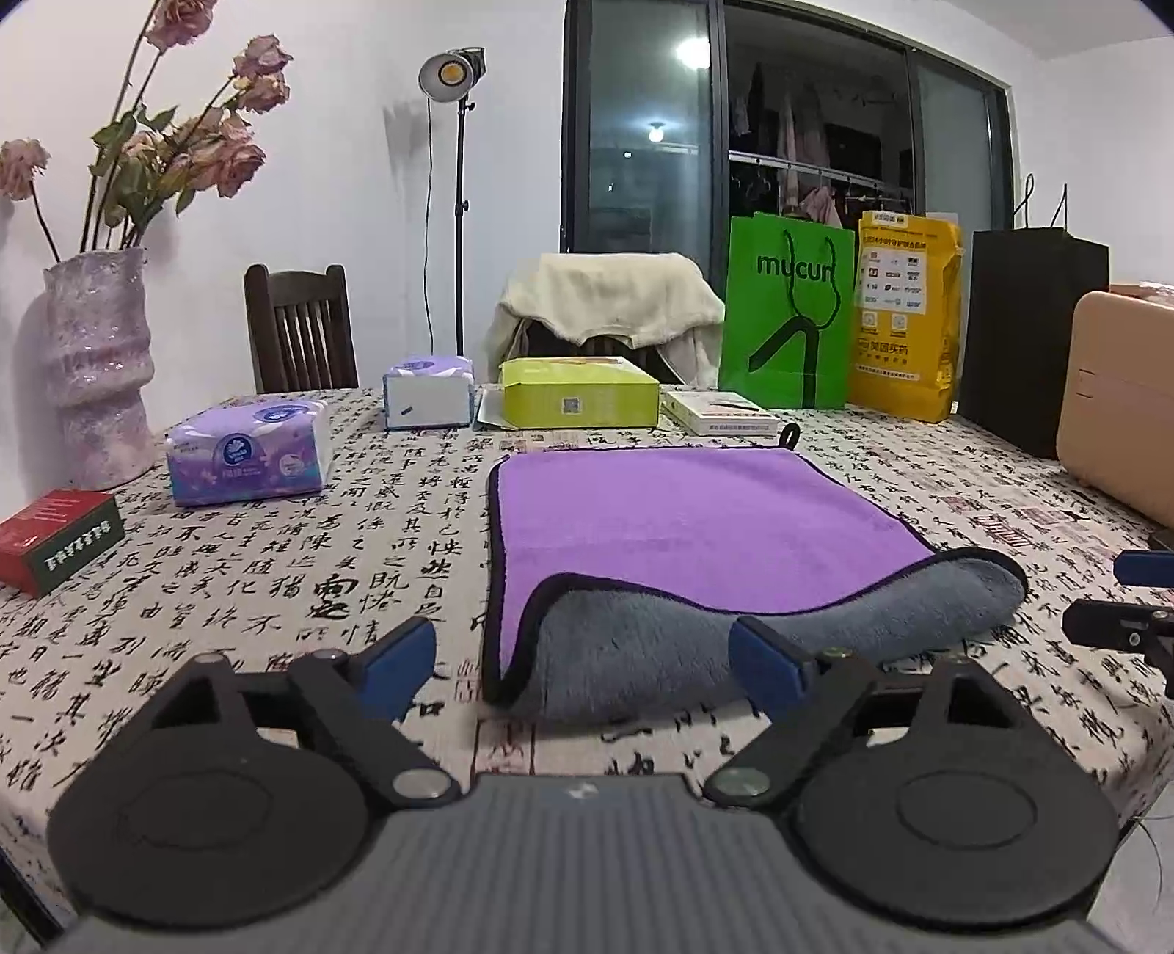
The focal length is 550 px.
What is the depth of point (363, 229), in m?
1.355
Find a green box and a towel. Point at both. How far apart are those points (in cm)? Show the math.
Green box: pixel (548, 392), depth ≈ 56.9 cm
Towel: pixel (637, 299), depth ≈ 146.3 cm
Offset in the image plane ≈ 46.6 cm
Depth offset = 146.3 − 56.9 = 89.4 cm
Straight-line distance = √(offset in the image plane² + depth offset²) = √(46.6² + 89.4²) = 100.8 cm
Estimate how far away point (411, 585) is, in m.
0.285
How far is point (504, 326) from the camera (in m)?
1.418
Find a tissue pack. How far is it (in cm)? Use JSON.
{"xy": [271, 445], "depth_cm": 36.9}
